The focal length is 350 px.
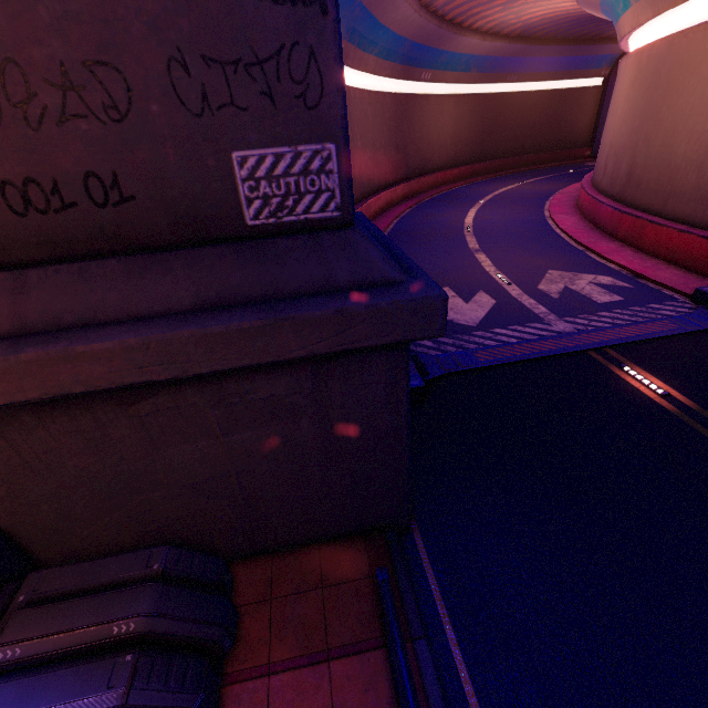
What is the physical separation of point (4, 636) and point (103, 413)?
226cm

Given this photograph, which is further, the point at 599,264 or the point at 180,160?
the point at 599,264

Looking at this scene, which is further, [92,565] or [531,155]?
[531,155]

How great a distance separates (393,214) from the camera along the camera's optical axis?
85.3 ft

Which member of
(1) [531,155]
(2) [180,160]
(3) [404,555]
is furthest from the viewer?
(1) [531,155]

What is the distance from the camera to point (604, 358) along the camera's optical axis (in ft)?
29.9

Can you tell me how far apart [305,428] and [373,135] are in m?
26.6

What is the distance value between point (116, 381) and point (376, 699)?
4318 mm

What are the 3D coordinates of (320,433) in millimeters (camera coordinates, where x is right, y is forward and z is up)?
(-406, 4262, -952)

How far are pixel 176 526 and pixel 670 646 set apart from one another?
6238mm

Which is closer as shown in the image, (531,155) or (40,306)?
(40,306)

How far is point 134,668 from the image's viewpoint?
3.25m

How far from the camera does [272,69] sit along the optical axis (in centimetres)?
279

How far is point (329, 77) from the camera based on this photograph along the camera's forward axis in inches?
113

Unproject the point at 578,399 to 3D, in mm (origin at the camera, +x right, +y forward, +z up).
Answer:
(5003, 7906, -1025)

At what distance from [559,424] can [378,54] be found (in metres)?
25.3

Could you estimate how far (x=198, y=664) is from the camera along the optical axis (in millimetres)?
3582

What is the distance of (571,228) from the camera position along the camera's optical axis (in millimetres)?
19016

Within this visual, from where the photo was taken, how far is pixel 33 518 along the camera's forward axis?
13.8 feet

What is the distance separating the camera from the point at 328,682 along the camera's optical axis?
13.2ft

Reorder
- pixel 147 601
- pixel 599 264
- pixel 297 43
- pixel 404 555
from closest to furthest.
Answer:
pixel 297 43
pixel 147 601
pixel 404 555
pixel 599 264

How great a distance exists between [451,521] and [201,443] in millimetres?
4098

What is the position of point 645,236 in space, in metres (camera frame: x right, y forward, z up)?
(12.27, 14.90, 4.96)
